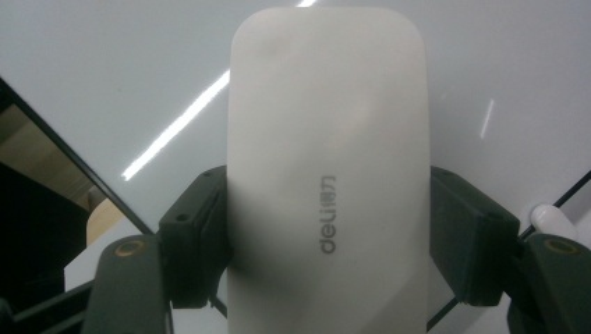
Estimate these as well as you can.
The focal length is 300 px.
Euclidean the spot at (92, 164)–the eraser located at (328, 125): 0.091 metres.
